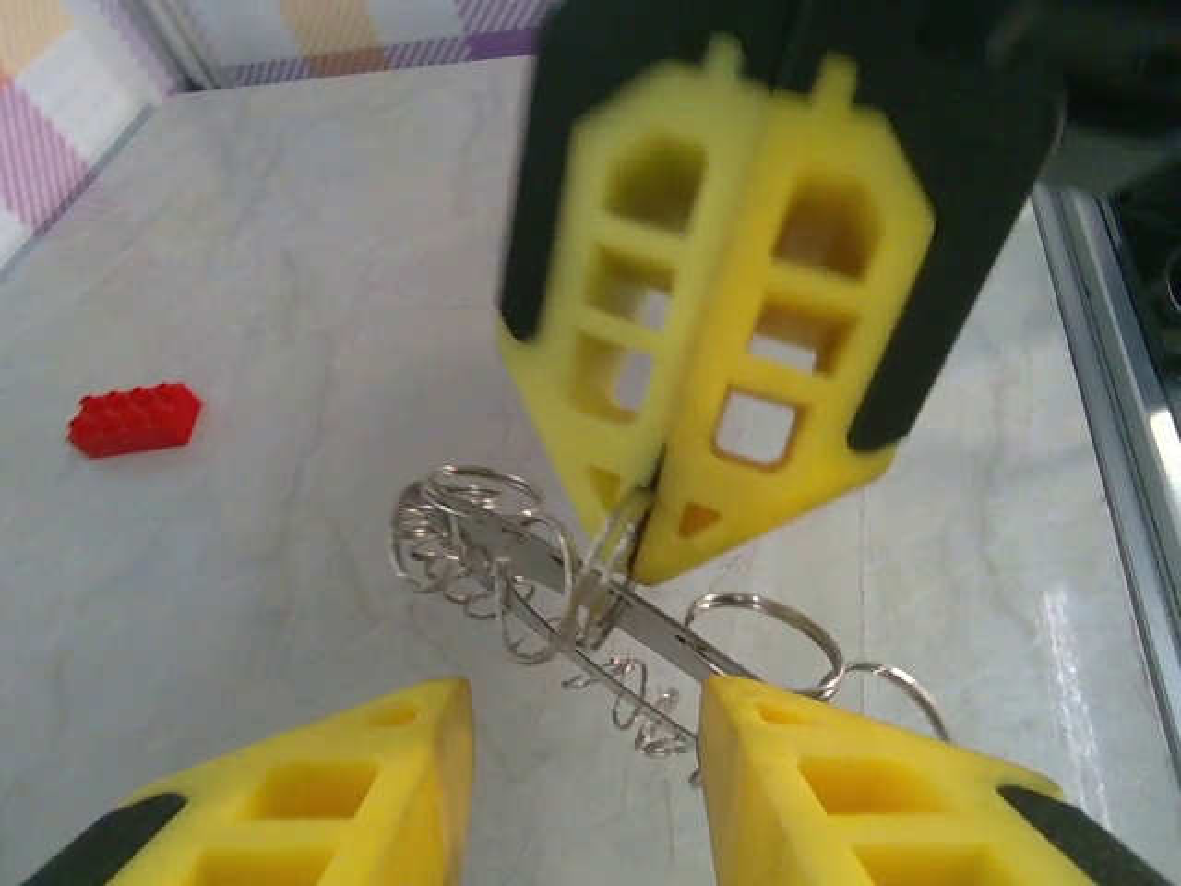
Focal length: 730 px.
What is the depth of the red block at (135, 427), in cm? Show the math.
Physical span ≈ 3.6 cm
Endpoints: (130, 389), (139, 451)
Apparent span = √((139 - 130)² + (451 - 389)²) = 63 px
Distance = focal length · physical span / apparent span = 730 · 3.6 / 63 = 41.7 cm
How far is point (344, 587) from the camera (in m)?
0.331
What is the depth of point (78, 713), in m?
0.320
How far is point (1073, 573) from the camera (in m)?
0.271
